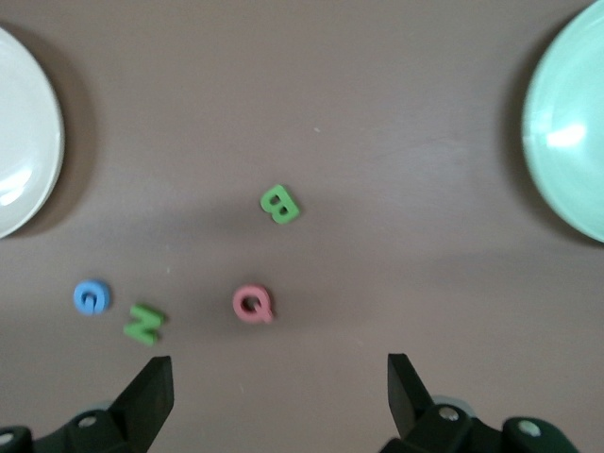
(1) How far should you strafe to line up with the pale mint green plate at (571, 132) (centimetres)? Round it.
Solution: Roughly 22 centimetres to the right.
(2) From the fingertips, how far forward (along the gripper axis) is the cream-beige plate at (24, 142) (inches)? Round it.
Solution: Close to 7 inches.
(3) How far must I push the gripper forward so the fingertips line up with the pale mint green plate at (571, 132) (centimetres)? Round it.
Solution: Around 13 centimetres forward.
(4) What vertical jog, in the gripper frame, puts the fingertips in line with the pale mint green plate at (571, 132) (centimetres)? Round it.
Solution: You'd move 12 centimetres up.
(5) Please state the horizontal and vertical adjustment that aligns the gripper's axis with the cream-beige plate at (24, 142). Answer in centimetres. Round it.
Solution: Go 25 centimetres to the left and 12 centimetres up.
